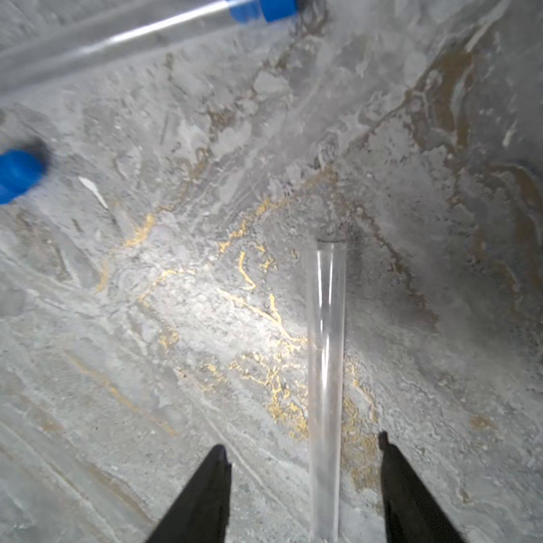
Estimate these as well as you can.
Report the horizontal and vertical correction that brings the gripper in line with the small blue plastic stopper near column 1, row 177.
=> 0.115 metres to the left, 0.067 metres up
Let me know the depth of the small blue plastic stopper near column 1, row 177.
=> 0.120 metres
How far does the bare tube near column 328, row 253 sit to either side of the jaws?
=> 0.006 metres to the right
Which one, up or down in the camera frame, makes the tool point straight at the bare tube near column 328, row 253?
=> Up
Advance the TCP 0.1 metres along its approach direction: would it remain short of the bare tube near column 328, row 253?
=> No
